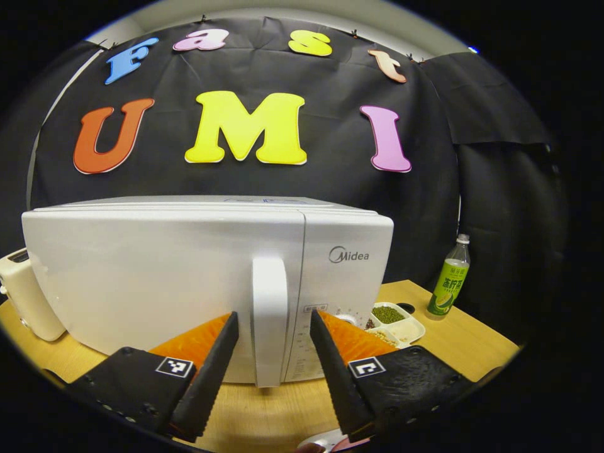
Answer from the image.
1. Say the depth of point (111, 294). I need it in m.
0.100 m from the camera.
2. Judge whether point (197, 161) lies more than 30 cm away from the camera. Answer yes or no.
Yes.
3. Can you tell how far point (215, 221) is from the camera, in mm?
About 113 mm.
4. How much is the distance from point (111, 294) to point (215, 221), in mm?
Estimated: 126 mm.
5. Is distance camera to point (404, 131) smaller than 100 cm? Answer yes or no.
Yes.
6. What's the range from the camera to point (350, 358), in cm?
About 8.2 cm.
